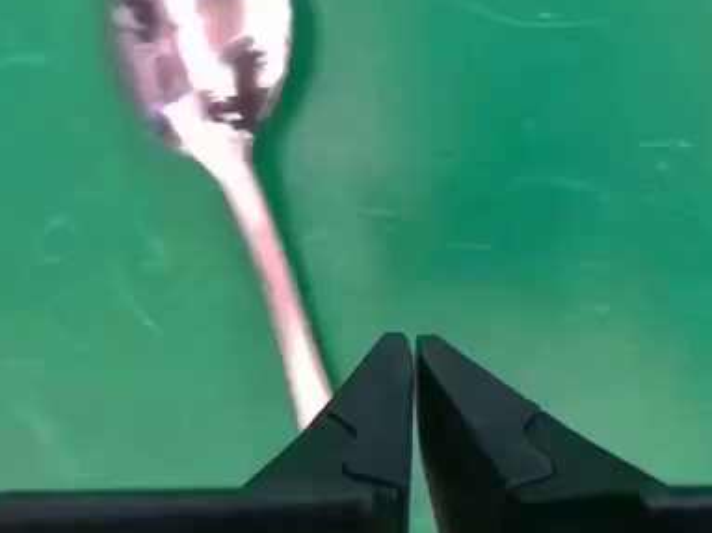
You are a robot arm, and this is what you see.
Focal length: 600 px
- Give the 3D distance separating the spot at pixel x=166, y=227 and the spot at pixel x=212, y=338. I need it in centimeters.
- 2.9 cm
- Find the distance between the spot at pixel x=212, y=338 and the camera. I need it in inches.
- 5.8 in
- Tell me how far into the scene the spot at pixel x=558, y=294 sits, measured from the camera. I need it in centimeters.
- 13.1 cm
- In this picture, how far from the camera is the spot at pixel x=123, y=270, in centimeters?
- 14.7 cm
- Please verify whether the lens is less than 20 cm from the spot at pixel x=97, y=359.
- yes
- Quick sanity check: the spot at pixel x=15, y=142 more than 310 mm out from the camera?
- no
